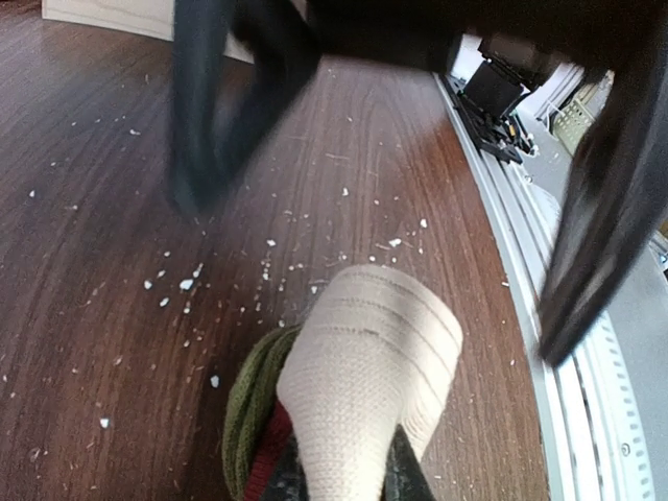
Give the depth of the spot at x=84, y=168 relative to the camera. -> 0.134 metres
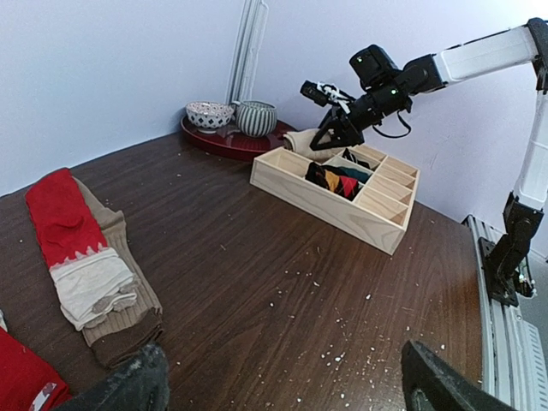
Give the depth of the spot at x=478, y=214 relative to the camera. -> 0.627 metres
